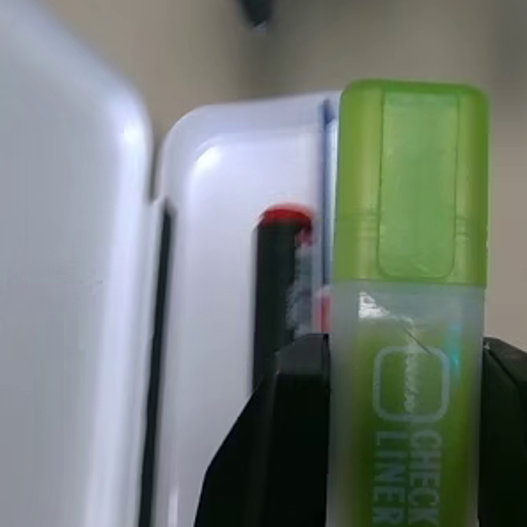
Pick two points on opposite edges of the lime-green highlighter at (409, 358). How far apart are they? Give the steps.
Actual span ≈ 2.3 cm
Opposite edges: (331, 356), (481, 361)
Span in pixels = √((481 - 331)² + (361 - 356)²) = 150 px
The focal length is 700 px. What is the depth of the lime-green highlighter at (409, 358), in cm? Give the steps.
Depth = focal length × actual span / span in pixels = 700 × 2.3 / 150 = 10.7 cm
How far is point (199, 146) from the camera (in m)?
0.21
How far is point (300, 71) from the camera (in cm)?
22.7
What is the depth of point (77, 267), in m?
0.18
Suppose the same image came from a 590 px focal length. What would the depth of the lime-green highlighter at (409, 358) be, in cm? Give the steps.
Depth = focal length × actual span / span in pixels = 590 × 2.3 / 150 = 9.0 cm
